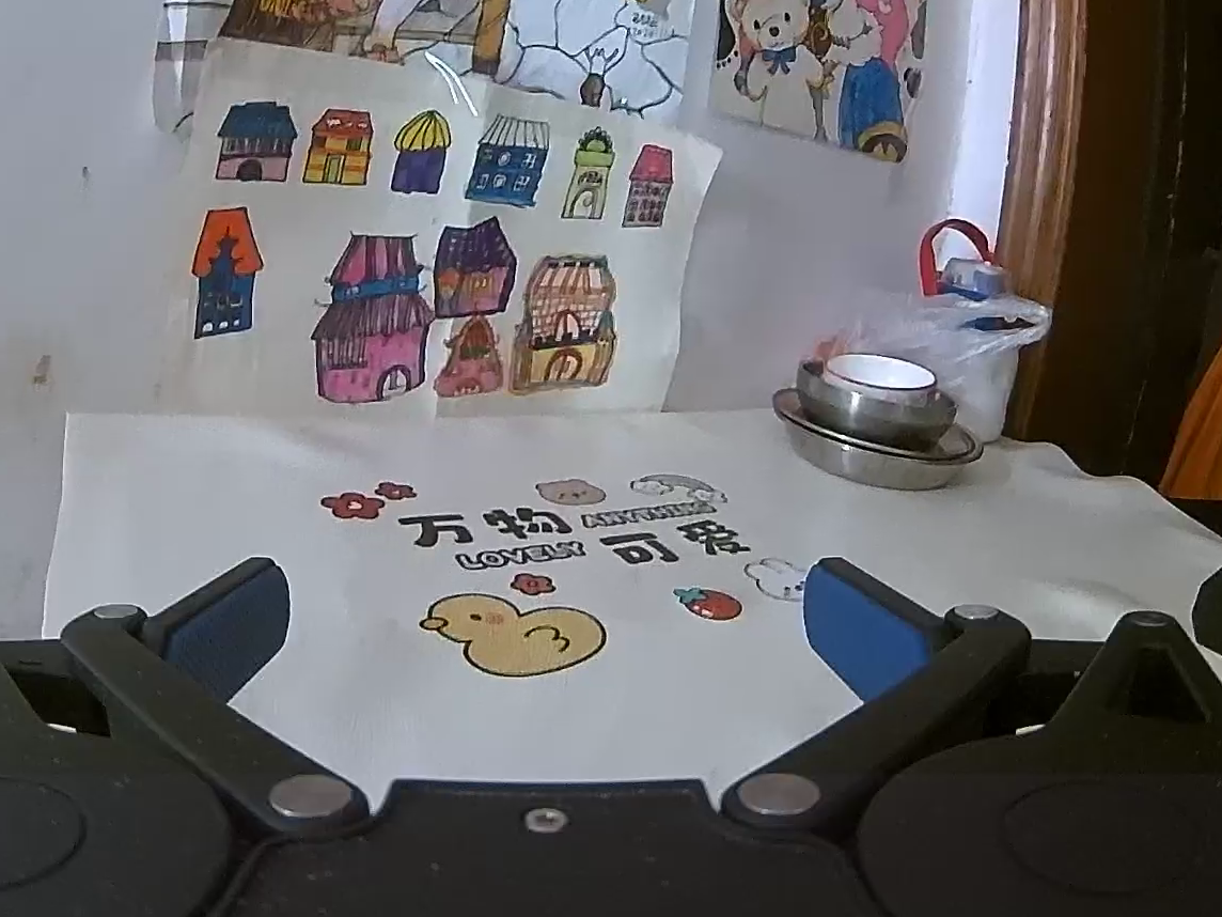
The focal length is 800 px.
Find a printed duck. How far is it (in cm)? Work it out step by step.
Position in the image: (517, 632)
Edge pixels: (420, 623), (599, 652)
Size in pixels = sqrt((599 - 420)**2 + (652 - 623)**2) = 181 px
True size ~ 7.1 cm
Depth = focal length * true size / size in pixels = 800 * 7.1 / 181 = 31.4 cm
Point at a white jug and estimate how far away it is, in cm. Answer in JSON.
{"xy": [991, 392], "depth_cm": 62.6}
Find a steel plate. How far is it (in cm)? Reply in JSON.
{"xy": [877, 457], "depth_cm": 50.5}
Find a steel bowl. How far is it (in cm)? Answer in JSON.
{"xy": [875, 402], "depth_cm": 52.2}
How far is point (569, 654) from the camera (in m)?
0.30
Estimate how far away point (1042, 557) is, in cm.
41.9
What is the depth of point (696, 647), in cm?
31.0
